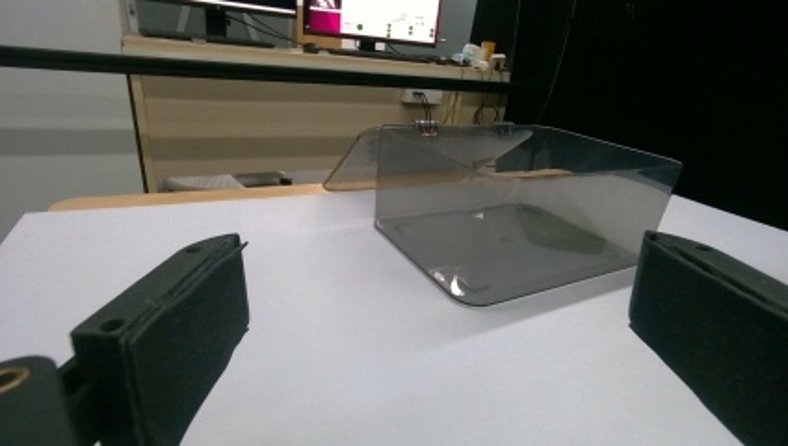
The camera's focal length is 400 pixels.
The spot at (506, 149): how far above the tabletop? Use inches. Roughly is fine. 3
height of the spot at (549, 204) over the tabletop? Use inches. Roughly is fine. 3
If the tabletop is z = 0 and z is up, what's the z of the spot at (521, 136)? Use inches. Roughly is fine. 3
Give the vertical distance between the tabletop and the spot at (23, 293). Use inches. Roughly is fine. 0
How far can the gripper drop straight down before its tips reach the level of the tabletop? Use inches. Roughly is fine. 5
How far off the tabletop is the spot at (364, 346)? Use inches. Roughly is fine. 0
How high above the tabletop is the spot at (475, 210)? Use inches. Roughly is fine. 3
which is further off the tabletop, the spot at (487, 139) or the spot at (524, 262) spot at (487, 139)
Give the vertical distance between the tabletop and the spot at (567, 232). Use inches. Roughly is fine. 2
